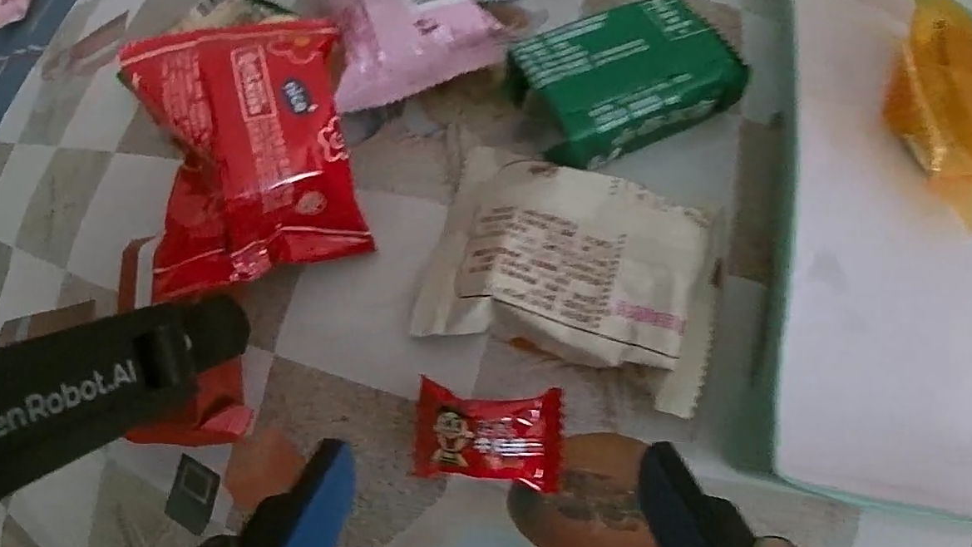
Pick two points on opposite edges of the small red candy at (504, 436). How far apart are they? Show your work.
Physical span ≈ 4.1 cm
Opposite edges: (415, 429), (561, 441)
Span in the image = sqrt((561 - 415)^2 + (441 - 429)^2) = 146 px
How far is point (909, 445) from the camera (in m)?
0.125
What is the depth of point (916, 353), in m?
0.132
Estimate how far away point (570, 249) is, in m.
0.135
